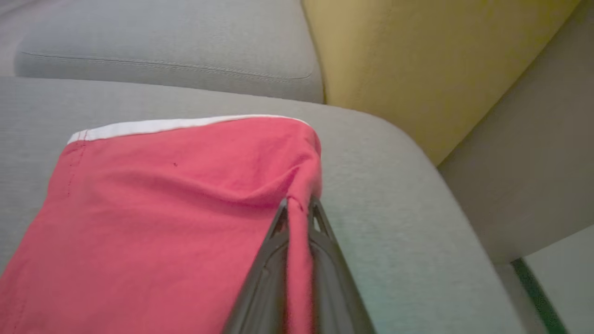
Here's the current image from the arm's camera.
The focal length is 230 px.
(1) Check whether the distance from the camera to pixel column 333, row 184 is below 10 cm. Return a boolean.
Solution: False
(2) I want to know how far the folded red garment located at column 176, row 208 is from pixel column 333, row 184. Use centimetres. A rough figure will do. Tell me briefly.
Solution: It's about 13 cm.
(3) Find the distance between pixel column 268, row 51 and the camera. Use centimetres. A rough figure will do. Tell me briefly.
Solution: Pixel column 268, row 51 sits about 45 cm away.
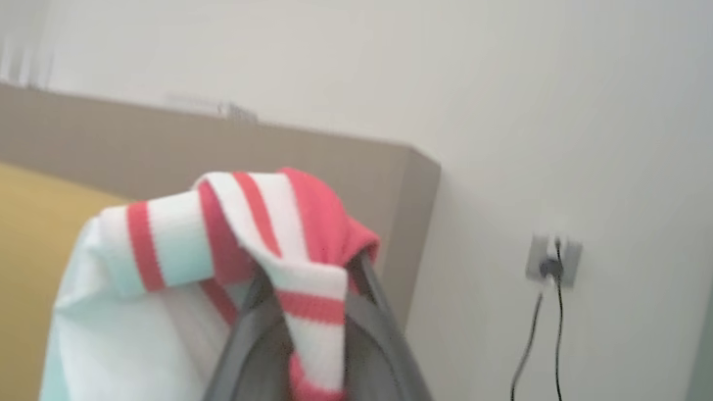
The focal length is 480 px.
(4) Check whether the distance from the camera to pixel column 173, row 34 is below 200 cm. Return a boolean.
Solution: True
(5) I want to know how far pixel column 679, row 197 is from pixel column 454, row 75. Use centimetres. A rough figure will do. Tell me briefly.
Solution: It's about 48 cm.
(6) Find the distance between pixel column 160, row 172 and the camera. Use centimetres. A rough figure will do. Tell me briefly.
Solution: Pixel column 160, row 172 sits about 95 cm away.
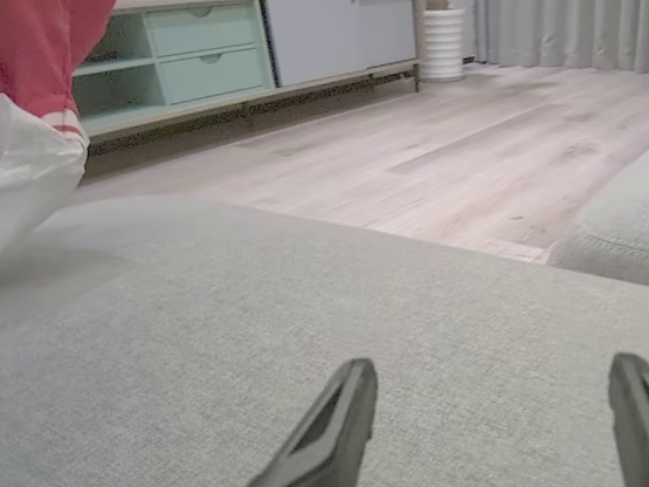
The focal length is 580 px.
(7) Check whether the distance from the camera to pixel column 412, row 33 is below 700 cm. Return a boolean.
Solution: True
(8) I want to know how far the cabinet located at column 225, row 48 is from pixel column 570, row 29. Use centimetres. A rough figure will do. Tell me briefly.
Solution: It's about 223 cm.
(9) Find the distance between the cabinet located at column 225, row 48 and the camera. Use centimetres. A rough figure will do. Answer in a sentence.
Solution: The cabinet located at column 225, row 48 sits about 235 cm away.
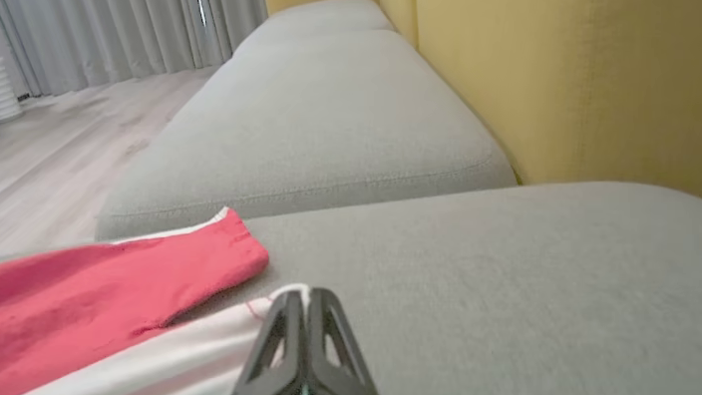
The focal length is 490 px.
(10) Check whether the distance from the camera to pixel column 599, row 243 is below 20 cm. Return a boolean.
Solution: False
(11) I want to know how far pixel column 289, row 59 is from pixel column 439, row 354. Use centimetres. A rough figure will do. Tell me briefly.
Solution: It's about 106 cm.
(12) Find the distance between pixel column 179, row 9 and the camera. Use centimetres. A rough figure will do. Tell me briefly.
Solution: Pixel column 179, row 9 sits about 352 cm away.
